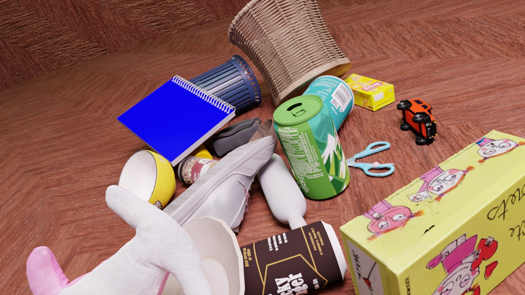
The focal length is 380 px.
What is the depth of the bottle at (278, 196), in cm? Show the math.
Opposite edges: (271, 157), (305, 225)
True size ≈ 11.5 cm
Size in pixels = √((305 - 271)² + (225 - 157)²) = 76 px
Depth = focal length × true size / size in pixels = 380 × 11.5 / 76 = 57.5 cm
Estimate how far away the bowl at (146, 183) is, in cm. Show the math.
Opposite edges: (125, 164), (174, 192)
True size ≈ 10.4 cm
Size in pixels = √((174 - 125)² + (192 - 164)²) = 56 px
Depth = focal length × true size / size in pixels = 380 × 10.4 / 56 = 70.6 cm
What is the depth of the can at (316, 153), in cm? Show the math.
Opposite edges: (292, 98), (333, 196)
True size ≈ 16.0 cm
Size in pixels = √((333 - 292)² + (196 - 98)²) = 106 px
Depth = focal length × true size / size in pixels = 380 × 16.0 / 106 = 57.4 cm
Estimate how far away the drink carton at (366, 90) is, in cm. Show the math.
Opposite edges: (343, 80), (394, 94)
True size ≈ 11.6 cm
Size in pixels = √((394 - 343)² + (94 - 80)²) = 53 px
Depth = focal length × true size / size in pixels = 380 × 11.6 / 53 = 83.2 cm
